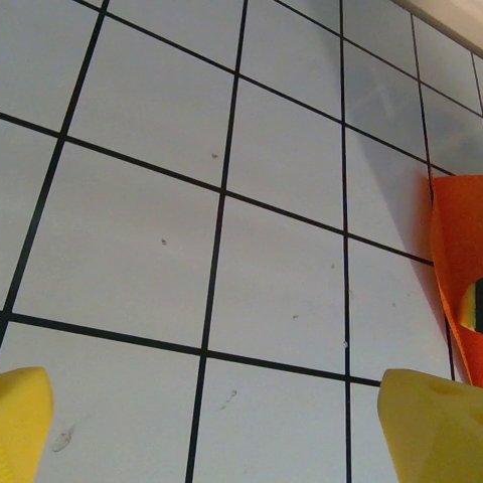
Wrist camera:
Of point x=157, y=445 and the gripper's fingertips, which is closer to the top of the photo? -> The gripper's fingertips
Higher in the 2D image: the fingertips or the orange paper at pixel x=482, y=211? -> The orange paper at pixel x=482, y=211
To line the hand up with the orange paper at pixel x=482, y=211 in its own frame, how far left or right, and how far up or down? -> 8.8 inches right, then 1.9 inches down
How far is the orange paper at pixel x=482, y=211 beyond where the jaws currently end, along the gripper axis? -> Approximately 9.2 inches
